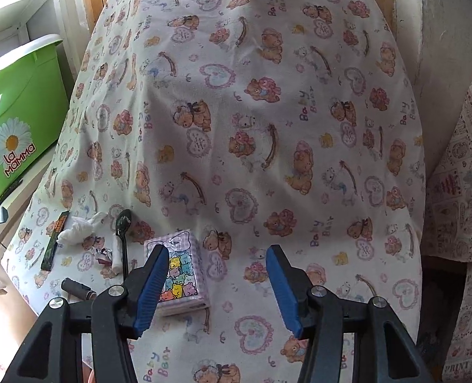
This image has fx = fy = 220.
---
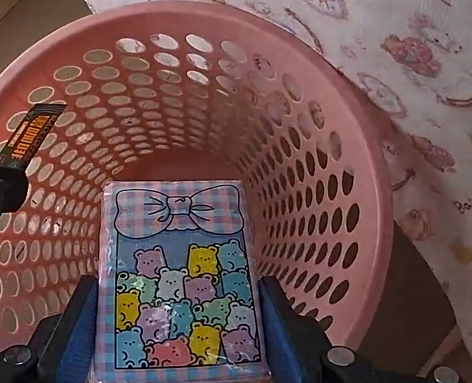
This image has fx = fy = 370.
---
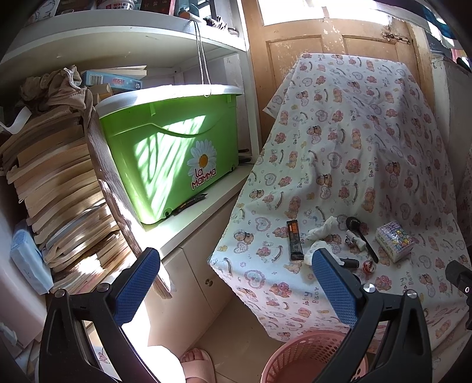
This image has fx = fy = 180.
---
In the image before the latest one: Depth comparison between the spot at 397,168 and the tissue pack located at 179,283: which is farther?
the spot at 397,168
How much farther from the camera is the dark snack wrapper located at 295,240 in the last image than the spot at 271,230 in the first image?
8.6 centimeters
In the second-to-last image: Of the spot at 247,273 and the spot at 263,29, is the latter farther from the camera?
yes
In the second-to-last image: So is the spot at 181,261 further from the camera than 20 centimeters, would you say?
no
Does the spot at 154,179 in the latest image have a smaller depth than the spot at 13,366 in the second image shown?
no
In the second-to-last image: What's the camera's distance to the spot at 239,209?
around 13.0 centimeters
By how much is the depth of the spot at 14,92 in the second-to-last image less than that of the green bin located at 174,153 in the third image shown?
18.5 centimeters
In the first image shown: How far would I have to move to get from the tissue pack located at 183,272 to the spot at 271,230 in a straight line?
around 9.8 centimeters
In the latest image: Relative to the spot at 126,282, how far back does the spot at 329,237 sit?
around 23.6 centimeters
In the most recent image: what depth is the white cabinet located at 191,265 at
around 40.0 centimeters
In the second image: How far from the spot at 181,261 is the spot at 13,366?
around 6.2 centimeters
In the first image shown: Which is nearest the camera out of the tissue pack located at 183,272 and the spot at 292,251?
the tissue pack located at 183,272
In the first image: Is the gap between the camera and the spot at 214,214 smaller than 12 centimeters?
no
